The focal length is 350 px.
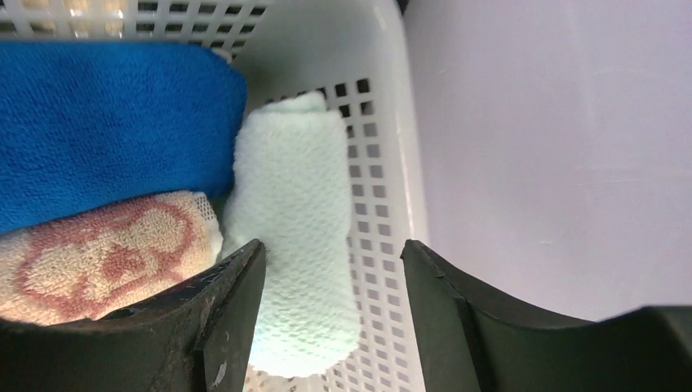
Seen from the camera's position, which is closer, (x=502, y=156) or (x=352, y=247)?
(x=502, y=156)

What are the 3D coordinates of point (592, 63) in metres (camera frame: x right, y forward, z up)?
(0.082, 0.117, 0.045)

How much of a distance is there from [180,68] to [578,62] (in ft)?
0.478

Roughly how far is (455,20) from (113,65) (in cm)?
13.6

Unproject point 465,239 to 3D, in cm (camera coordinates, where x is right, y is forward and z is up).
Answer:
(6.1, 17.9, -2.1)

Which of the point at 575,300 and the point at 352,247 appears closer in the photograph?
the point at 575,300

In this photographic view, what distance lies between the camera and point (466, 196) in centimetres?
17.1

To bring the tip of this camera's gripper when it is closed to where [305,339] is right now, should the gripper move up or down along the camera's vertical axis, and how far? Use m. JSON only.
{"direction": "down", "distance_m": 0.041}

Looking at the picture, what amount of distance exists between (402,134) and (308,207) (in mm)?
56

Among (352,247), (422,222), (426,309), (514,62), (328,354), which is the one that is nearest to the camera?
(426,309)

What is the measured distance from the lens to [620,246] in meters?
0.122

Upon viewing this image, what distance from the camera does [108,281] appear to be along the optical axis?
4.91 inches

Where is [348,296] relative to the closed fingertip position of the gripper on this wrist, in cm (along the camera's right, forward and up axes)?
(0.5, 1.5, -2.5)

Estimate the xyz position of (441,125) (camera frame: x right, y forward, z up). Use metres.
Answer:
(0.046, 0.173, 0.036)

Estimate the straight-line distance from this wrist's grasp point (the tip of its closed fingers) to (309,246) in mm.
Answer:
13

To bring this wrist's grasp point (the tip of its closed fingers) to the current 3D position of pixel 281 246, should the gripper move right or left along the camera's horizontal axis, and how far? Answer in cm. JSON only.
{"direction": "left", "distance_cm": 2.4}

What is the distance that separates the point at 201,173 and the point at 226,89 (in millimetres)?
38

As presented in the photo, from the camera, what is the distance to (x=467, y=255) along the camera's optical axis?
0.593 feet

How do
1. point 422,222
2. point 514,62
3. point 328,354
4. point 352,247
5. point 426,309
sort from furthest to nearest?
point 352,247
point 422,222
point 328,354
point 514,62
point 426,309

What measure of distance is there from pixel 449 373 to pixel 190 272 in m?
0.106

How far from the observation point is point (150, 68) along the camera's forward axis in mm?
131

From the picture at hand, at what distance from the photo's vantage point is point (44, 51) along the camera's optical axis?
112 millimetres

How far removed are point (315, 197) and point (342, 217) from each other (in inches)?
0.64

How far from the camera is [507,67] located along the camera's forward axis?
13.9cm

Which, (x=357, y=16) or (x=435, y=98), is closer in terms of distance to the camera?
(x=357, y=16)

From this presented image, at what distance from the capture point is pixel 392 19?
153 mm

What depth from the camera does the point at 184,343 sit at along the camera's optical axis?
0.071 metres
